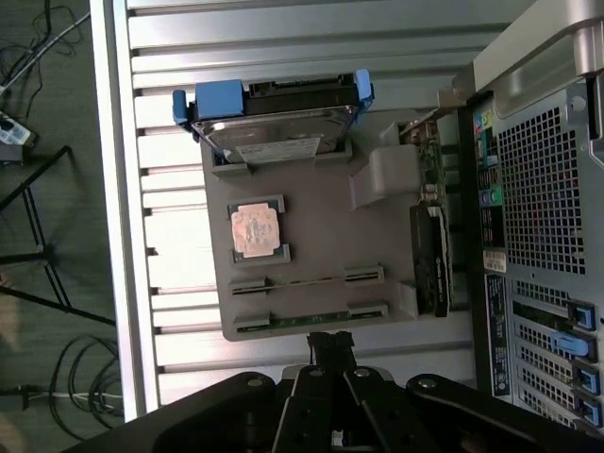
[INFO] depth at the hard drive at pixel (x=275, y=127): 23.3 cm
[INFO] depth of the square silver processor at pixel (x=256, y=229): 34.8 cm
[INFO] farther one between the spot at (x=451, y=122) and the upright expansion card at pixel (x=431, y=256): the spot at (x=451, y=122)
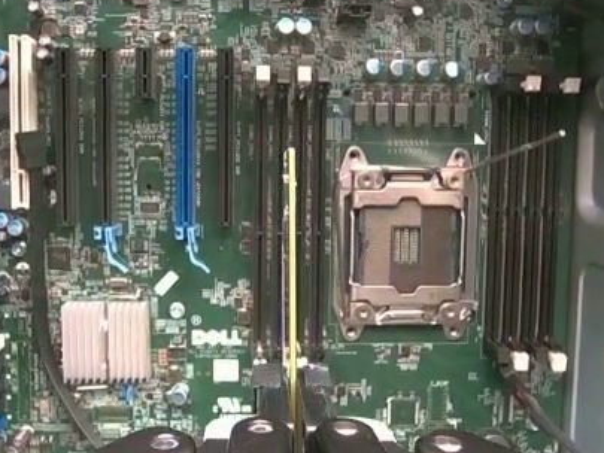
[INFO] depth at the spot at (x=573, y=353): 33.6 cm
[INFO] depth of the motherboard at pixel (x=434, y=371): 33.4 cm
